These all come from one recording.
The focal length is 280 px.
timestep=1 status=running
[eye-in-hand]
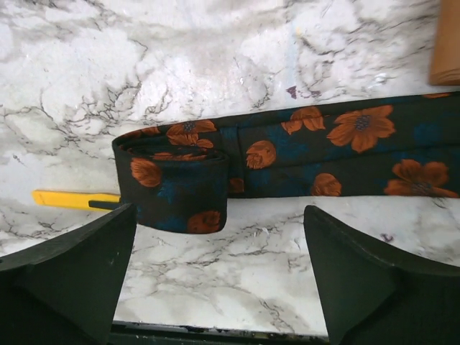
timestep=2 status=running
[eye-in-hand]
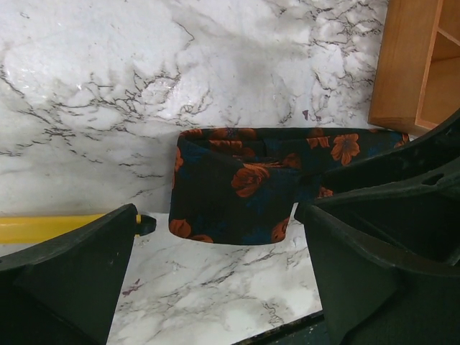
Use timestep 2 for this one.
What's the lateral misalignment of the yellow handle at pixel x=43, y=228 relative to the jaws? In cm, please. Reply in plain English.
Maybe 9.9 cm left.
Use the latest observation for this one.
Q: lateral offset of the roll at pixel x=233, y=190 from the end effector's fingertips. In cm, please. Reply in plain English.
Maybe 0.8 cm right.
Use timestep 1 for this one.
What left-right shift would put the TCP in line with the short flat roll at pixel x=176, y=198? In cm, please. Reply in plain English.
I'd say 2.9 cm left.
